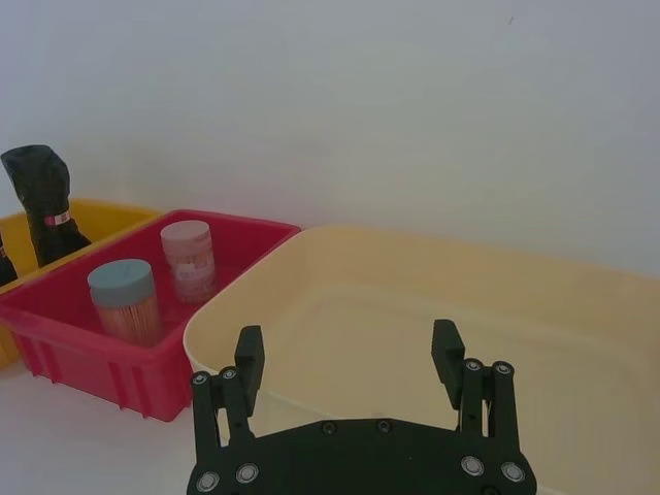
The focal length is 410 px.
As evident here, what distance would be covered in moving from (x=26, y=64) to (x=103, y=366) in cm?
44.0

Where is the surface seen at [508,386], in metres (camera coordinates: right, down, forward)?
(0.062, 0.048, 0.140)

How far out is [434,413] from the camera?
32.0 cm

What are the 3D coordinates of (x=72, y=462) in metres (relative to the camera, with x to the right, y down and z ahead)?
(-0.180, 0.149, 0.279)

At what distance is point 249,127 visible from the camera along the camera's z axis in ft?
1.509

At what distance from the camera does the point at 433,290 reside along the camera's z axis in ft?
1.438

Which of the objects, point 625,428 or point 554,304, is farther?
point 554,304

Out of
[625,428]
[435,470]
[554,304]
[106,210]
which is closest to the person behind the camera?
[435,470]

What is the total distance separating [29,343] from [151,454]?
0.453 feet

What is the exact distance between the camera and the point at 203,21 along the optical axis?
0.422 meters

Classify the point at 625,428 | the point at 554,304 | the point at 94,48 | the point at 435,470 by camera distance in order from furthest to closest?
1. the point at 94,48
2. the point at 554,304
3. the point at 625,428
4. the point at 435,470

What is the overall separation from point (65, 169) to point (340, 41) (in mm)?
317

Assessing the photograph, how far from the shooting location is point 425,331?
405 mm

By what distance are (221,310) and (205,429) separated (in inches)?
7.76

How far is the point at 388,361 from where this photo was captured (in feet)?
1.212

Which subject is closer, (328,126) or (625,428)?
(625,428)

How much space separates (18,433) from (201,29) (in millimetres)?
403

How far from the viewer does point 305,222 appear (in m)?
0.489

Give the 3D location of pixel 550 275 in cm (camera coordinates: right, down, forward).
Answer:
(21.2, 2.7, 39.1)

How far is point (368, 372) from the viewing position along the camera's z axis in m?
0.358

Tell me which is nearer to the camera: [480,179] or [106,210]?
[480,179]

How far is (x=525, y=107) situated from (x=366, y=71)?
0.501ft

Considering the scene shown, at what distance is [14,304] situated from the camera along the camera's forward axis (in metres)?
0.336
